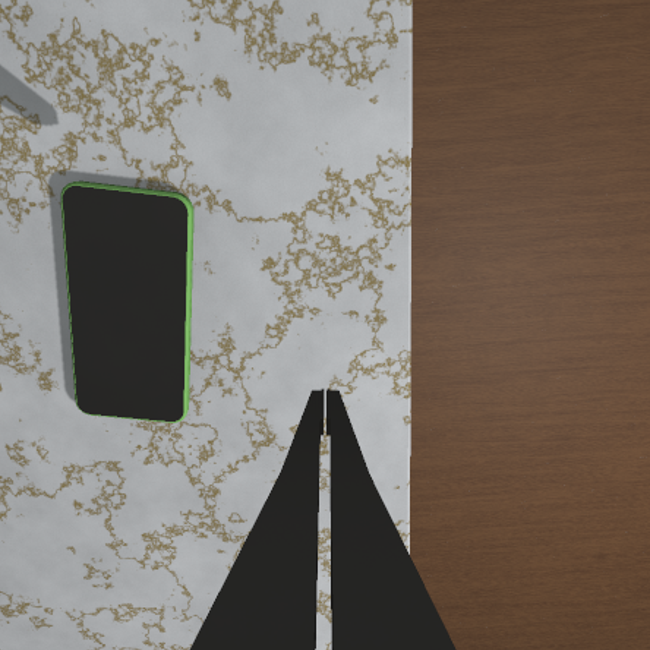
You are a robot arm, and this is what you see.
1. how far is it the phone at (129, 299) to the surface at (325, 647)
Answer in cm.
34.1 cm.
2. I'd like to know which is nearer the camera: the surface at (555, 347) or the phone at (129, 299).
The phone at (129, 299).
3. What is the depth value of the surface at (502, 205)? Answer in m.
1.192 m.
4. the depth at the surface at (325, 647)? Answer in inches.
16.0 in.
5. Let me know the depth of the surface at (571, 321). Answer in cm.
132.1 cm.
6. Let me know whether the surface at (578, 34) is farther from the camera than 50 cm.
Yes.
